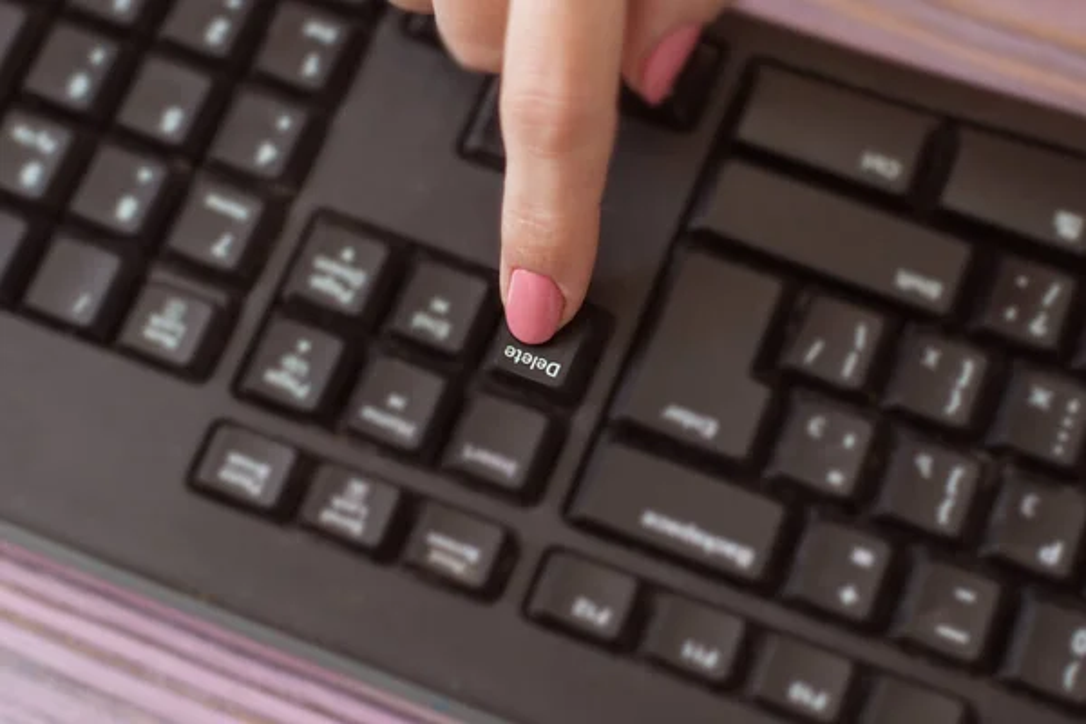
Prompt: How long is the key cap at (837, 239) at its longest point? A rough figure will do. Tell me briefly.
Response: Probably 41 mm.

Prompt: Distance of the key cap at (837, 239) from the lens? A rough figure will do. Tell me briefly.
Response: It's roughly 283 mm from the lens.

